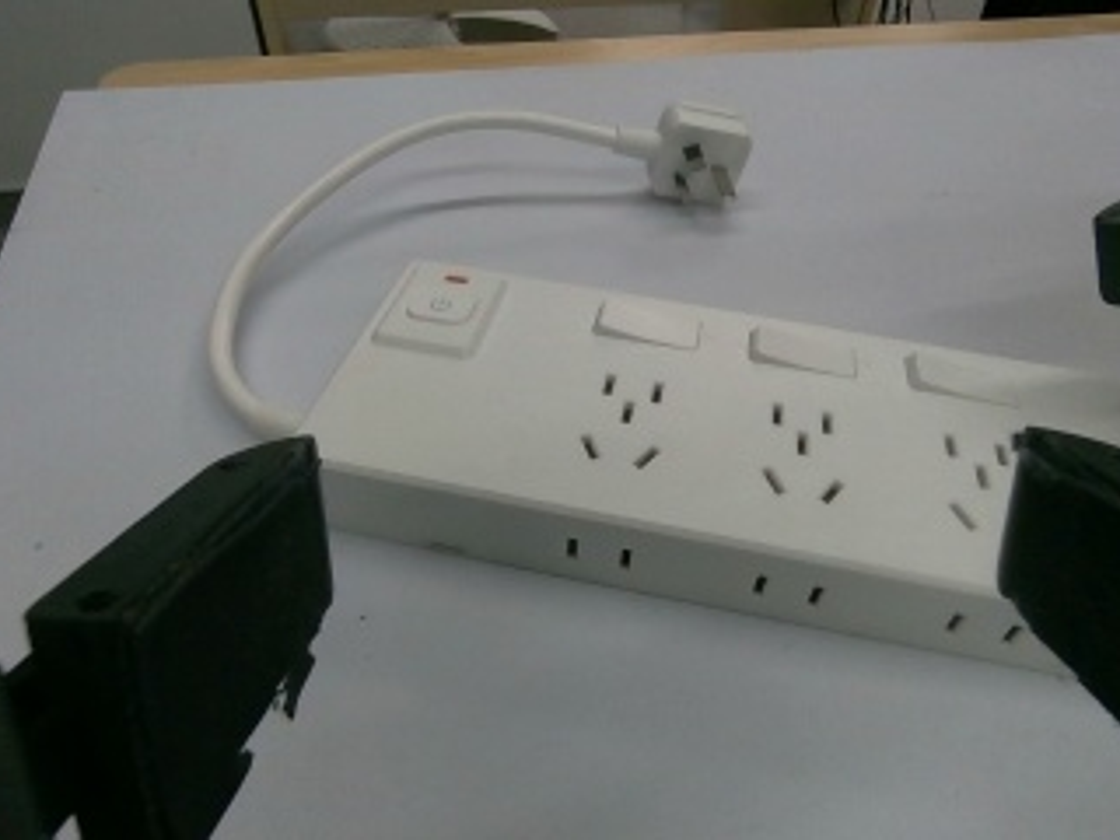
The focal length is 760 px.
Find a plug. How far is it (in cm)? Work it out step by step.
Pixel: (694, 148)
Edges: (616, 142), (748, 160)
Span in pixels = √((748 - 616)² + (160 - 142)²) = 133 px
Actual span ≈ 5.3 cm
Distance from the camera = focal length × actual span / span in pixels = 760 × 5.3 / 133 = 30.3 cm
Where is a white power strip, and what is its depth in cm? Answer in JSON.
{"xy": [726, 460], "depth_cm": 18.5}
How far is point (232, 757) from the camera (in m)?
0.067
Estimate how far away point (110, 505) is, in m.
0.193
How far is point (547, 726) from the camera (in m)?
0.161
